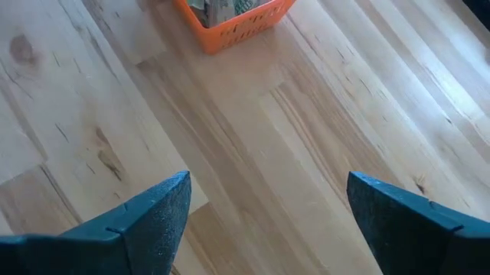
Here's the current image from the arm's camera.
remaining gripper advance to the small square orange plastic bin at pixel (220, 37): 137 millimetres.
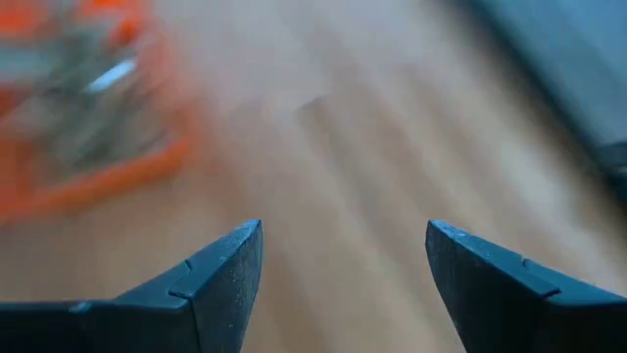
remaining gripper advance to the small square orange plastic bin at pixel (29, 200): 79 millimetres.
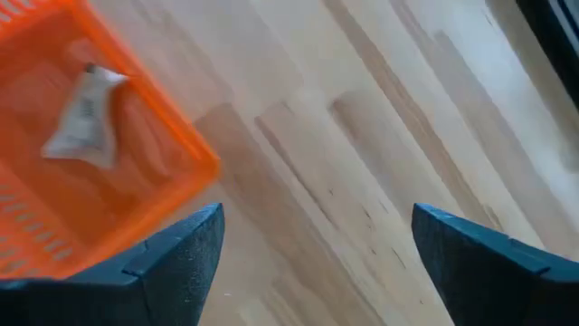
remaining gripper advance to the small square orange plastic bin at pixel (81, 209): 60 millimetres.
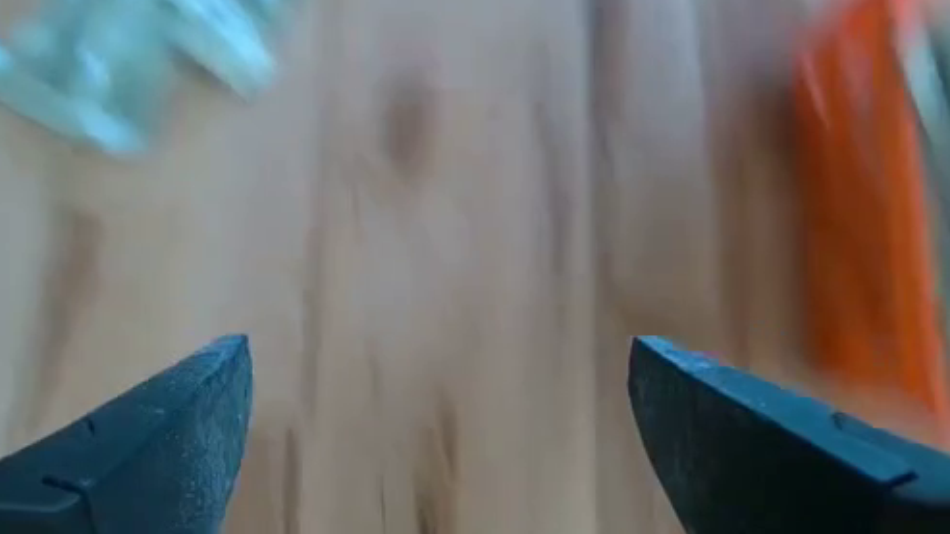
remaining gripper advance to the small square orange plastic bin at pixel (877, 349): 64 millimetres.
